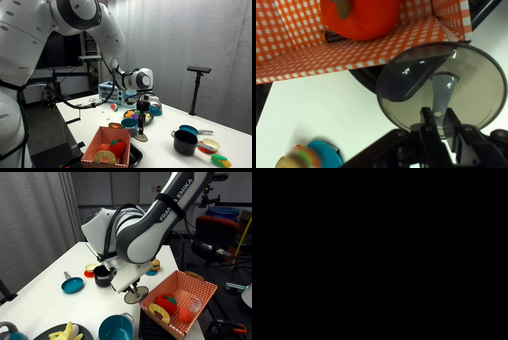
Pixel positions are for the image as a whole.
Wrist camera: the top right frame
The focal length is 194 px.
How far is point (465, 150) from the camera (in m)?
0.113
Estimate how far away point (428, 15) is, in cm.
24.6
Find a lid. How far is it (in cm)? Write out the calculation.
Location: (476, 90)
Endpoints: (440, 42), (442, 125)
Span in the image = √((442 - 440)² + (125 - 42)²) = 83 px
Physical span ≈ 6.9 cm
Distance from the camera = focal length × physical span / span in the image = 194 × 6.9 / 83 = 16.1 cm
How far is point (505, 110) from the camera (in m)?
0.247
